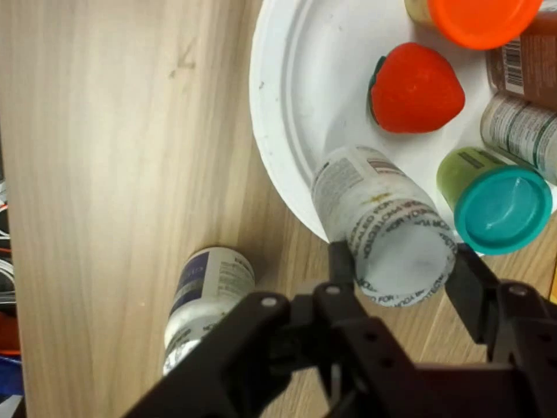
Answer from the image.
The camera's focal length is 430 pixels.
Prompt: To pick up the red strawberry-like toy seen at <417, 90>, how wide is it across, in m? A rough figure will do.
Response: 0.04 meters

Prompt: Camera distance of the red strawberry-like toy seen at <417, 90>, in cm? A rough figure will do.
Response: 20 centimeters

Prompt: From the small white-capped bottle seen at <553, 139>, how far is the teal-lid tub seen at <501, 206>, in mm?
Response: 47 millimeters

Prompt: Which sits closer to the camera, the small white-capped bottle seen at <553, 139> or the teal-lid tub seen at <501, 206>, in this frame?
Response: the small white-capped bottle

